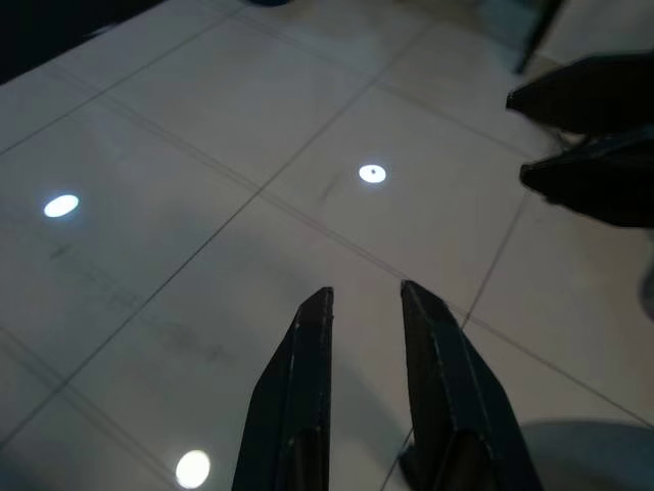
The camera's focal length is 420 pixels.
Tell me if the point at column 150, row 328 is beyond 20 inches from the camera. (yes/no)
yes
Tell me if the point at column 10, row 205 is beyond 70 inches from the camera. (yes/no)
no
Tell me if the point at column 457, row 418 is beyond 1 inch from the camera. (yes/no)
yes
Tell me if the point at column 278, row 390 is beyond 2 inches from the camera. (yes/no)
yes
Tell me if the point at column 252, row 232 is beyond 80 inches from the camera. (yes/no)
no
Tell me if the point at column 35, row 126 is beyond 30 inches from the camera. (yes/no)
yes
